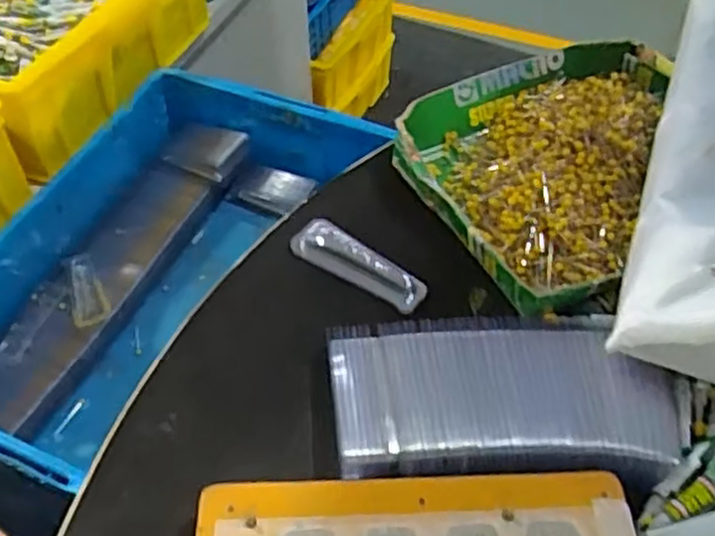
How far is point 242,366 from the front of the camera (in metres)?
0.489

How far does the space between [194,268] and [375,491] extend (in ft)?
1.870

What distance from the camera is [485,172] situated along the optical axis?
0.584 m

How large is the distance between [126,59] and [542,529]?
774mm

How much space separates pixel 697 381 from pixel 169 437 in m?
0.337

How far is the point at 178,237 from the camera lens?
2.907 feet

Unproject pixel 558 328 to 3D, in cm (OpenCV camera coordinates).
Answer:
(13.5, 4.1, 49.5)

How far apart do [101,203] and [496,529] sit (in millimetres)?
669

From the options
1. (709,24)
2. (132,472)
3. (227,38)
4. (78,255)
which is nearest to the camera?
(132,472)

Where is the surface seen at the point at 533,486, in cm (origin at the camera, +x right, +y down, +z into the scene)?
(9.5, 11.9, 39.9)

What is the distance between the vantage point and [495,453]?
42.0 centimetres

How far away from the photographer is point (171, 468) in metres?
0.446

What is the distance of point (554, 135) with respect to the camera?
581 mm

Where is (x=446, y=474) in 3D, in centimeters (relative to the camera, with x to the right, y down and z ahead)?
(4.9, 11.4, 40.5)

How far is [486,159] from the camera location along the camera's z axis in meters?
0.605

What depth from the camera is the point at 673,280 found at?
43.6cm

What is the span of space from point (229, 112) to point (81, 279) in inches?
11.17

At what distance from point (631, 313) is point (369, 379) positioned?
16.6 cm

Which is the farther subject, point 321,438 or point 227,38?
point 227,38

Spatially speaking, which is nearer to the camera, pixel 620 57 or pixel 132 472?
pixel 132 472

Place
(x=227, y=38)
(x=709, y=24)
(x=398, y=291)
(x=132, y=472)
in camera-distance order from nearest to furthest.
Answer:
(x=132, y=472) → (x=398, y=291) → (x=709, y=24) → (x=227, y=38)

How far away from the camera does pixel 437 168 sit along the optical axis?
607mm

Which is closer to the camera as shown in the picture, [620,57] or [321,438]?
[321,438]
